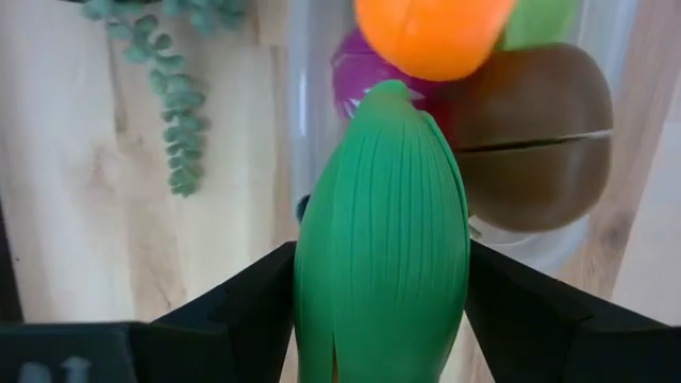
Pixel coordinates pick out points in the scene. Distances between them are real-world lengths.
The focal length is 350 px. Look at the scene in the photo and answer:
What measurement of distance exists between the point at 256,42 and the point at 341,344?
172mm

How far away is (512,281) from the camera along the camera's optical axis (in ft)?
0.247

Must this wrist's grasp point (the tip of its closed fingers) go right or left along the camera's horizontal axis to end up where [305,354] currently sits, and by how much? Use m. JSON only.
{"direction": "left", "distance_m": 0.019}

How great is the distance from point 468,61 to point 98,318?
29.9cm

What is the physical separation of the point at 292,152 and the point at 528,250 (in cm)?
14.8

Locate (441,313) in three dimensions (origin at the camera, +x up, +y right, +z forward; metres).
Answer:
(-0.027, 0.022, 0.077)

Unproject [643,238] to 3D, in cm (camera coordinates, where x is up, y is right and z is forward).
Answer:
(-2.4, 16.4, 18.6)

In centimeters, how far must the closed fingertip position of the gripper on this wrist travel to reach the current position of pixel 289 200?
11.1

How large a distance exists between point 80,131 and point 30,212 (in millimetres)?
76

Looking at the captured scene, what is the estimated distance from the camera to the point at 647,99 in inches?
6.71

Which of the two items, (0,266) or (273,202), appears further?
(0,266)

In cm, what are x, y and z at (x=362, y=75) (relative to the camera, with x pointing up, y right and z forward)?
(4.8, 0.7, 13.7)

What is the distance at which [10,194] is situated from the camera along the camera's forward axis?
239 mm

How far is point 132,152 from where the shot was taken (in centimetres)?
21.8

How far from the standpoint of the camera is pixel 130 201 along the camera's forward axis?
0.744 feet

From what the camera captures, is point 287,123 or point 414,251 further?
point 287,123

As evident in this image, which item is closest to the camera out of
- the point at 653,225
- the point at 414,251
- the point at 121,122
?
the point at 414,251

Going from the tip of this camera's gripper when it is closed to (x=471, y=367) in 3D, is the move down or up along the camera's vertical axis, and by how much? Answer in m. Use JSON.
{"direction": "down", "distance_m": 0.092}

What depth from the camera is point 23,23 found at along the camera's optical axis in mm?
207

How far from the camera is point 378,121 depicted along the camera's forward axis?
0.086 meters

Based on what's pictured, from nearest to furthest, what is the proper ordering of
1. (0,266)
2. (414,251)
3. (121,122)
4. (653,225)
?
(414,251) < (653,225) < (121,122) < (0,266)

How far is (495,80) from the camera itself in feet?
0.363

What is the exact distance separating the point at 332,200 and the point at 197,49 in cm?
16.6

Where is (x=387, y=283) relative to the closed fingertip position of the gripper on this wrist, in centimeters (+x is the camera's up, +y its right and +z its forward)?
(0.0, -0.1, -3.5)

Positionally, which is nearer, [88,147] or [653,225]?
[653,225]

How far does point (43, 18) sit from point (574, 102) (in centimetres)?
28.1

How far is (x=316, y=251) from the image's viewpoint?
0.080 metres
